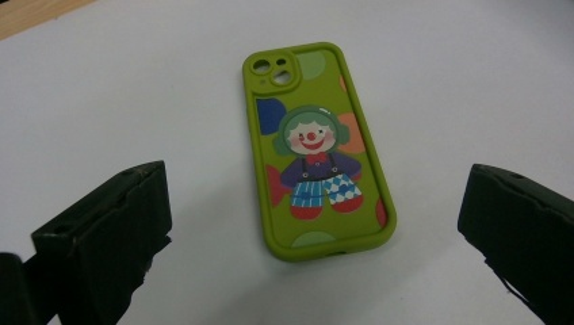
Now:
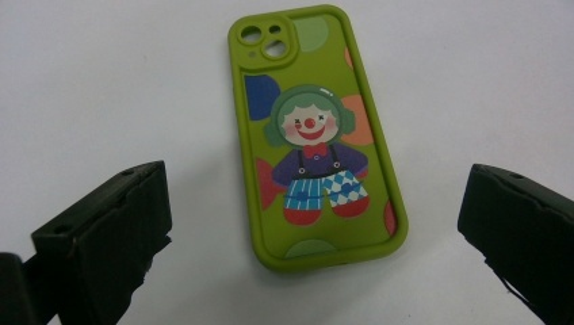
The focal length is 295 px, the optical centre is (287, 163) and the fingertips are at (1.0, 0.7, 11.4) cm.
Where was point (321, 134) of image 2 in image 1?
[321, 145]
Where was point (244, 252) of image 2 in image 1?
[256, 246]
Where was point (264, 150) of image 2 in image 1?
[273, 159]
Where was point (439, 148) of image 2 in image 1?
[423, 156]
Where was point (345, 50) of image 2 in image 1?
[340, 78]
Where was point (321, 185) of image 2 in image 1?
[322, 186]
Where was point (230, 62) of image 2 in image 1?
[244, 89]
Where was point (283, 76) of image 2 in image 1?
[288, 99]
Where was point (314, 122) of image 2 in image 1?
[315, 135]
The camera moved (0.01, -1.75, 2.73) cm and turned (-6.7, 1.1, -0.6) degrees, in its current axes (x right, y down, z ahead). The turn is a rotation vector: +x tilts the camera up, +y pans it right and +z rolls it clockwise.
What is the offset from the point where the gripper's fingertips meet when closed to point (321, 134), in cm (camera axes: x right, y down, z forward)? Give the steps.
Same point in image 1: (321, 145)
Lens distortion: small
Without the rotation = (321, 145) rotated by (6.7, -1.1, 0.6) degrees = (316, 110)
Disparity in y = 110 - 134 = -24 px
Pixels from centre = 110 - 163 = -53 px
Depth = (focal length * move down - pixels from centre * move ahead) / disparity = (295 * (-1.75) - (-53) * 2.73) / (-24) = (-516.25 - (-144.69)) / (-24) = -371.56 / (-24) = 15.5 cm
Right of the camera = (x - centre x) * depth / focal length = (321 - 287) * 15.5 / 295 = 1.8 cm
Down from the camera = (y - centre y) * depth / focal length = (134 - 163) * 15.5 / 295 = -1.5 cm
Offset = (right, down, depth) - fingertips = (1.8, -1.5, 15.5) - (1.0, 0.7, 11.4) = (0.8, -2.2, 4.1) cm
Between the fingers? no
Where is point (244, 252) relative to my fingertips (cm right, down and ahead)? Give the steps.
Same point in image 1: (256, 246)
Lens distortion: small
Without the rotation = (256, 246) rotated by (6.7, -1.1, 0.6) degrees = (250, 210)
Disparity in y = 210 - 252 = -42 px
Pixels from centre = 210 - 163 = 47 px
Depth = (focal length * move down - pixels from centre * move ahead) / disparity = (295 * (-1.75) - 47 * 2.73) / (-42) = (-516.25 - 128.31) / (-42) = -644.56 / (-42) = 15.3 cm
Right of the camera = (x - centre x) * depth / focal length = (244 - 287) * 15.3 / 295 = -2.2 cm
Down from the camera = (y - centre y) * depth / focal length = (252 - 163) * 15.3 / 295 = 4.6 cm
Offset = (right, down, depth) - fingertips = (-2.2, 4.6, 15.3) - (1.0, 0.7, 11.4) = (-3.2, 3.9, 3.9) cm
Between the fingers? no
